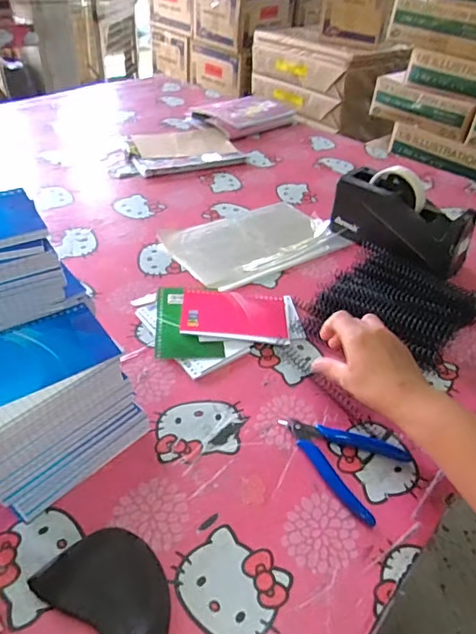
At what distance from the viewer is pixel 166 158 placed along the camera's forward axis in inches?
36.98

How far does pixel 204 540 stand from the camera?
15.50 inches

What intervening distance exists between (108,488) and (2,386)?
5.09 inches

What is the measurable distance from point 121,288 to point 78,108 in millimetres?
785

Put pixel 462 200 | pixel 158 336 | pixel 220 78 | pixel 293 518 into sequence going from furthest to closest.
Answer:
pixel 220 78, pixel 462 200, pixel 158 336, pixel 293 518

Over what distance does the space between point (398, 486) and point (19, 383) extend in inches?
13.56

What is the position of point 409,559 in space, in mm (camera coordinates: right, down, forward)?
(141, 198, 391)

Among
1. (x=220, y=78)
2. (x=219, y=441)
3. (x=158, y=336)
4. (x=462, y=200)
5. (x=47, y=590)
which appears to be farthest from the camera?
(x=220, y=78)

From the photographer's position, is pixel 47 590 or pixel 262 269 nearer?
pixel 47 590

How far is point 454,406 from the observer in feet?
1.27

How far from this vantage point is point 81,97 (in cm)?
126.7

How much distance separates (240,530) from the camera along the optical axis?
1.316ft

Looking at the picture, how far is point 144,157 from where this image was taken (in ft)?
3.08

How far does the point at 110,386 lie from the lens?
0.41 m

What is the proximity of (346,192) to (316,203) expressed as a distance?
0.416ft

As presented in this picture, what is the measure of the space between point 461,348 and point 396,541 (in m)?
0.27

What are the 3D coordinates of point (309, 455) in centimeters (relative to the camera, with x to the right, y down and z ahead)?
(6.8, 13.2, 45.5)

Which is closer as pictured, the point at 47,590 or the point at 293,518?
the point at 47,590

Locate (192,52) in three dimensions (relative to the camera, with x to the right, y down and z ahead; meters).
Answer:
(-0.249, -1.444, 2.605)

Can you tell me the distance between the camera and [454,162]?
1.73 metres

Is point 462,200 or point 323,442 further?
point 462,200

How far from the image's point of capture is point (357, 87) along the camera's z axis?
6.665ft

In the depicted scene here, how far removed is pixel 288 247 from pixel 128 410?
0.38 m
